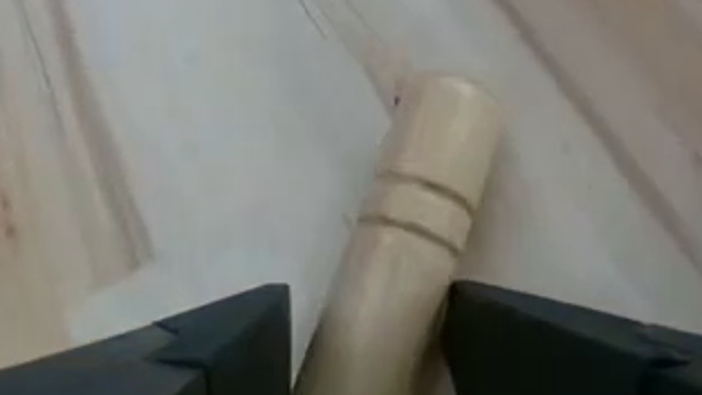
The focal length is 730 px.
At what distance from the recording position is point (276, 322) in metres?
0.085

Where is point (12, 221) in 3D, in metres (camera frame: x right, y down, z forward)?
(-0.056, 0.004, 0.116)

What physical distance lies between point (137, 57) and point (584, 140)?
0.073m

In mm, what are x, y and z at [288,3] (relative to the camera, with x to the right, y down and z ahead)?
(-10, -32, 118)

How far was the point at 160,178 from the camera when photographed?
112 millimetres

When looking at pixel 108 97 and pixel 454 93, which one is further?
pixel 108 97

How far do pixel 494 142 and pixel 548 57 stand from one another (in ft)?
0.053

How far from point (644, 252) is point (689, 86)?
0.024 meters

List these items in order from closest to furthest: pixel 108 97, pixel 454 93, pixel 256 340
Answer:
pixel 256 340 → pixel 454 93 → pixel 108 97

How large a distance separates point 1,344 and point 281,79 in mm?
59

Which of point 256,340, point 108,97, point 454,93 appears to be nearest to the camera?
point 256,340

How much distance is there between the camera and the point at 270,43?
0.116 m

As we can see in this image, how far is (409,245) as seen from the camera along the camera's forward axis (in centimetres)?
9.2

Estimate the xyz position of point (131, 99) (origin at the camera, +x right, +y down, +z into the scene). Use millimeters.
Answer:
(-37, -16, 118)

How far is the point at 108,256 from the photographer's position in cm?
10.9

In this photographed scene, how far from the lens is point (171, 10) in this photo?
4.84 inches

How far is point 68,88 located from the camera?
0.123 meters

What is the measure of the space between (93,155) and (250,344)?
5.9 cm

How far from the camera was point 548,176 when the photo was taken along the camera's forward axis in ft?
0.321

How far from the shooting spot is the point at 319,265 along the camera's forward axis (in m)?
0.101

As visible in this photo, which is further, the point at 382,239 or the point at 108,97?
the point at 108,97

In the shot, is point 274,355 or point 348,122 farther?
point 348,122

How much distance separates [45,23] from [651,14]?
0.331ft
